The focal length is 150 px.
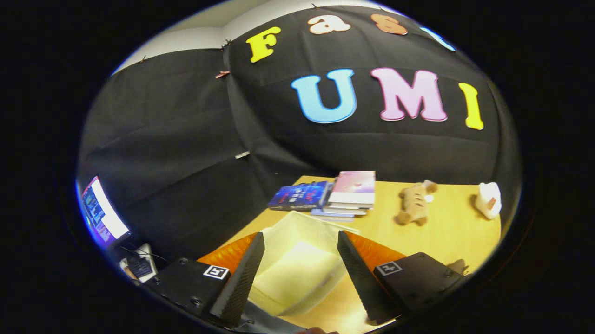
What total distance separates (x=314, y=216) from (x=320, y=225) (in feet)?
0.681

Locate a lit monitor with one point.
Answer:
(100, 211)

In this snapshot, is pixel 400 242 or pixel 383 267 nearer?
pixel 383 267

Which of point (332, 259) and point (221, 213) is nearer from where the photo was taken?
point (332, 259)

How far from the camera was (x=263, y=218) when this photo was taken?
0.611 m

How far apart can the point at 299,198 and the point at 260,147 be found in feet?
1.968

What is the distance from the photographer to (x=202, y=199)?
78.2cm

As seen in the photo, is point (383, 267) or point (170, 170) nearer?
point (383, 267)

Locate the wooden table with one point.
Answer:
[446,228]

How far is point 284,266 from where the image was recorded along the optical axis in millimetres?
360

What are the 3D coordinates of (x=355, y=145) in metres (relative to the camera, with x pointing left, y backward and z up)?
(-0.283, -0.757, 0.164)

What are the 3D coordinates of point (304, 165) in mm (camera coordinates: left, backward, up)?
(-18, -1008, 55)

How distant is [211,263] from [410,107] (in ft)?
2.734

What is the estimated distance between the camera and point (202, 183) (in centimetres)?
79.5

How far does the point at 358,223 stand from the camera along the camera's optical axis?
0.492m

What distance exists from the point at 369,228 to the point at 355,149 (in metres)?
0.478

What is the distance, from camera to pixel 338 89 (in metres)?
0.626

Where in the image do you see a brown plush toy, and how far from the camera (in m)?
(414, 202), 0.415 m

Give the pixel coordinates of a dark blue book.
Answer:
(300, 195)

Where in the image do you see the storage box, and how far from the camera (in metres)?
[297, 264], 0.360 metres

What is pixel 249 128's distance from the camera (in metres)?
0.989

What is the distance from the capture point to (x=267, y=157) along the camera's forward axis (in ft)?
3.467

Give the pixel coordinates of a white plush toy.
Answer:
(489, 199)
